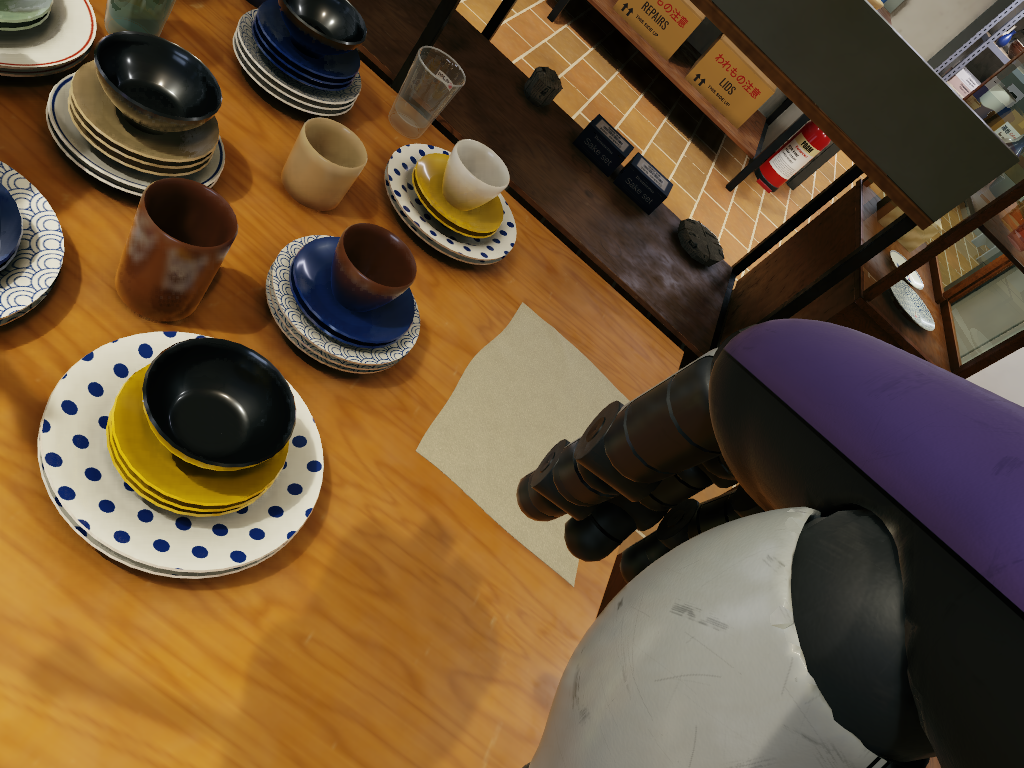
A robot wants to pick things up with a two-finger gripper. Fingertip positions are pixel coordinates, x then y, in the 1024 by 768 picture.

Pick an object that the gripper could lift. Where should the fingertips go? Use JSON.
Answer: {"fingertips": [[120, 212], [235, 263]]}

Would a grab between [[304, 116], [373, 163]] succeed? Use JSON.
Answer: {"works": false, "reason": "slips"}

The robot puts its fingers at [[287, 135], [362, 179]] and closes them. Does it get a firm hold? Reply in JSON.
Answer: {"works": true}

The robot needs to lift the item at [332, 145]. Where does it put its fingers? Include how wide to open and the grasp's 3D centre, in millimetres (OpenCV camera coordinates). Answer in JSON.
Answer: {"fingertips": [[284, 139], [361, 187]], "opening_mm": 90, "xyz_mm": [-199, -233, 809]}

